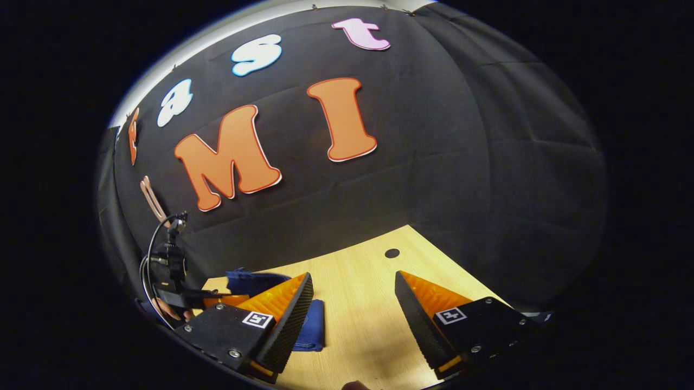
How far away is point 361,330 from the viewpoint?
0.28 metres

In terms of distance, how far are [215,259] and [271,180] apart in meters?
0.51

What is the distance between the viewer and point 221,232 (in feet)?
1.71

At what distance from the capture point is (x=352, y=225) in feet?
2.04

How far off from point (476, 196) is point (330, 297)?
0.66 metres

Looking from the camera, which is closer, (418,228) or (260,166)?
(260,166)

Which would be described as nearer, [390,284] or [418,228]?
[390,284]

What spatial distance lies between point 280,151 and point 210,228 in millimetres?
435

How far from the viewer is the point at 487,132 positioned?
1.407 feet

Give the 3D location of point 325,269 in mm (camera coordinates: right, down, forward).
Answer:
(-78, 277, 556)

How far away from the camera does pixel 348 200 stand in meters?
0.58

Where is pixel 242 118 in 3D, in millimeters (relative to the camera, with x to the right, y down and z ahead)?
(-325, -284, 408)

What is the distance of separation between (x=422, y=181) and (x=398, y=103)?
0.34m

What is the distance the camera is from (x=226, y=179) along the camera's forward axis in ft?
1.52

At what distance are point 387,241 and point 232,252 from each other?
621 mm

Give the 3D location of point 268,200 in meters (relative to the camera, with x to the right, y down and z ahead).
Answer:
(-0.259, 0.005, 0.525)

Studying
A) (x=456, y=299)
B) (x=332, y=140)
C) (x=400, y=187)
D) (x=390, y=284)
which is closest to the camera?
(x=456, y=299)

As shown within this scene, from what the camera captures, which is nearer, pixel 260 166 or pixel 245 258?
pixel 260 166

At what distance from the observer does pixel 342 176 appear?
0.55m

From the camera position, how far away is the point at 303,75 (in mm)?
399

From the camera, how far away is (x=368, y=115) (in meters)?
0.49

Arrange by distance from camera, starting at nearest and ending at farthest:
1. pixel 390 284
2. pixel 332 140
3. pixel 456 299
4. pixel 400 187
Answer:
pixel 456 299
pixel 390 284
pixel 332 140
pixel 400 187

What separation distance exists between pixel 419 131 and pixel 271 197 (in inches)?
22.66
